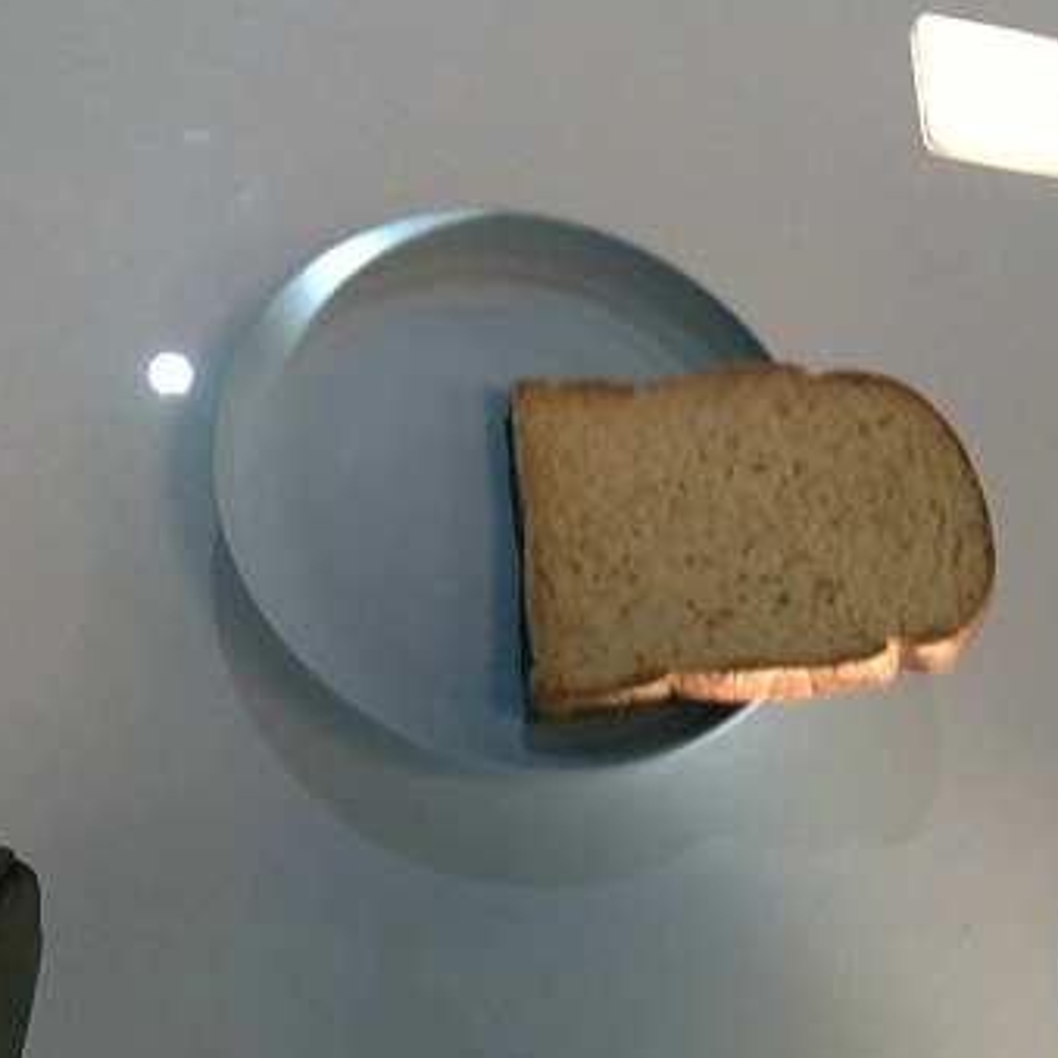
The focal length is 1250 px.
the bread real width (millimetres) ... 142
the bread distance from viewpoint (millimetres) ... 379
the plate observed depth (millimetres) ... 400
